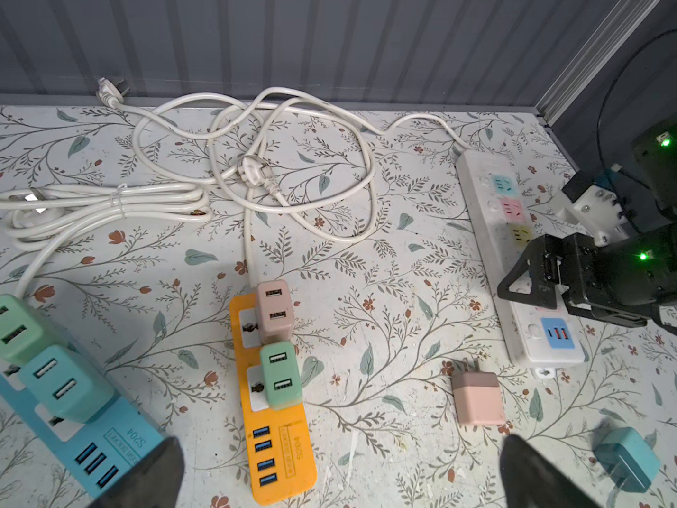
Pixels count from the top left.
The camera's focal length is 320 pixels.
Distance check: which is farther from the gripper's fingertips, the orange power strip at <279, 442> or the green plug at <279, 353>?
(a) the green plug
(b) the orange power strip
(b)
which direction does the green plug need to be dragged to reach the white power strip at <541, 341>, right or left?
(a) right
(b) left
(a)
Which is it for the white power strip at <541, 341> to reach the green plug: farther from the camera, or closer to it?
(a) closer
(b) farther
(a)
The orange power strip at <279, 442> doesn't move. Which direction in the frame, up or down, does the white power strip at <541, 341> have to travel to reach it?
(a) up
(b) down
(b)
